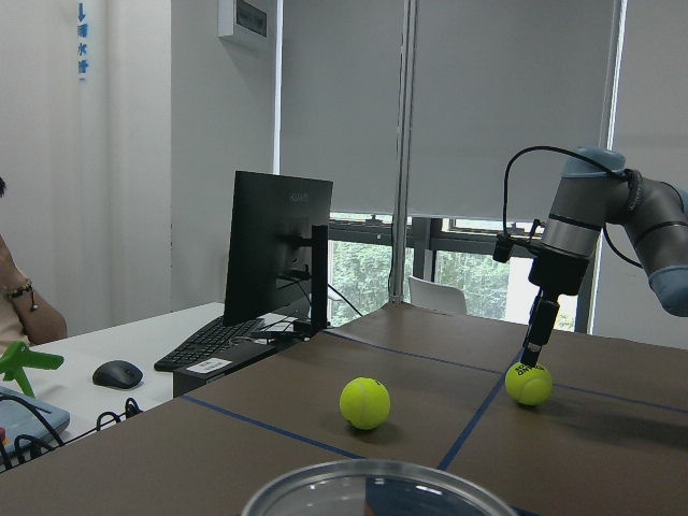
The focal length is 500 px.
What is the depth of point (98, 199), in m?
2.355
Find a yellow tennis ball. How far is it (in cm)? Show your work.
Location: (363, 400)
Edge pixels: (364, 377), (364, 429)
Apparent span = 429 − 377 = 52 px
True span ≈ 6.6 cm
Distance = focal length × true span ÷ apparent span = 500 × 6.6 ÷ 52 = 63.5 cm
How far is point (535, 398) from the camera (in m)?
0.746
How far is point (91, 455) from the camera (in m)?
0.580
